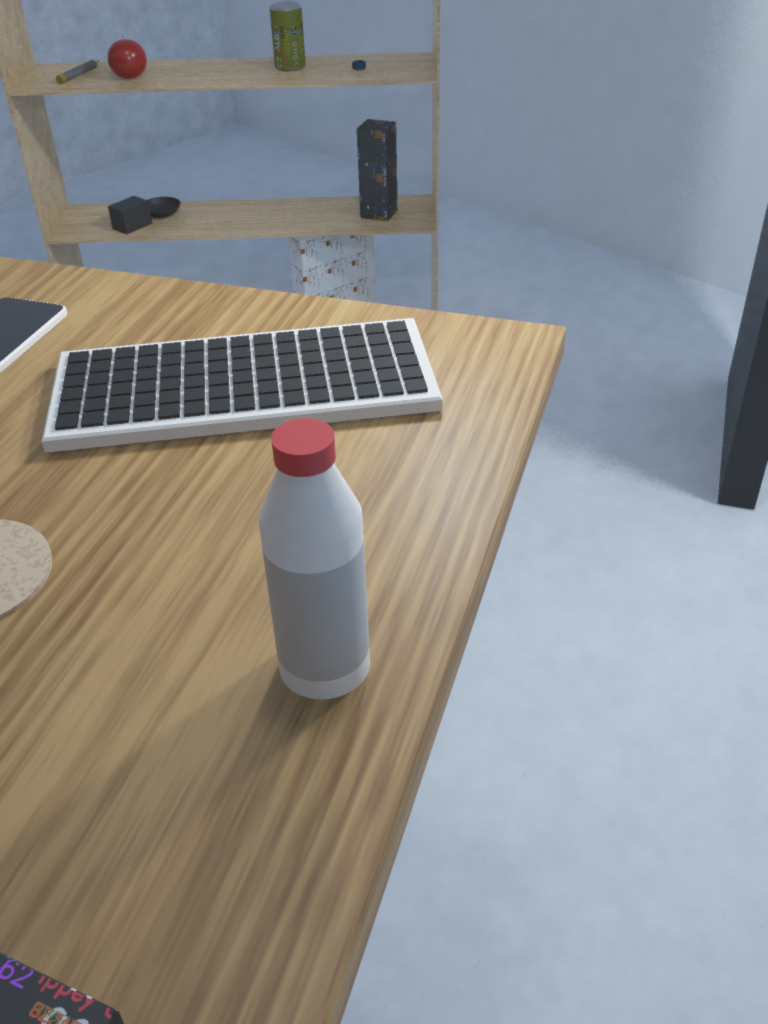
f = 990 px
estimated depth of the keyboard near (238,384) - 77 centimetres.
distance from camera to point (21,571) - 63 centimetres.
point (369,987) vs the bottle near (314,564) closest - The bottle near (314,564).
